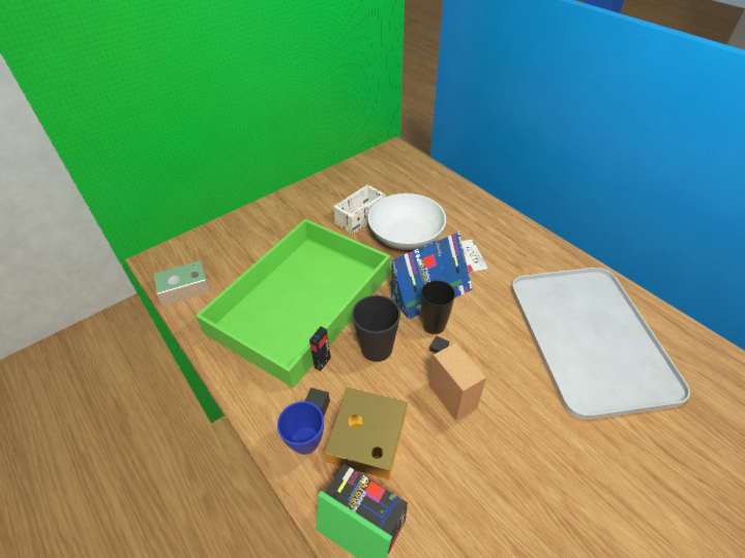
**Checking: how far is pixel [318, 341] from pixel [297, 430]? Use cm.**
13

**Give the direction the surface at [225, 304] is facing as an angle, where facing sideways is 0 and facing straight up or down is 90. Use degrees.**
0

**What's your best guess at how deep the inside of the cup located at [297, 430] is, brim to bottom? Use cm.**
5

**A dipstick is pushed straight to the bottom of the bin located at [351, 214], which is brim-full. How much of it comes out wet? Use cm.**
4

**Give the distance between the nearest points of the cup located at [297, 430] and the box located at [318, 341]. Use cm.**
9

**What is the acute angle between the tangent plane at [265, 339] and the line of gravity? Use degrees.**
90

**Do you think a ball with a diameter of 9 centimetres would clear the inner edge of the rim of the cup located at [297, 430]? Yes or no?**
No.

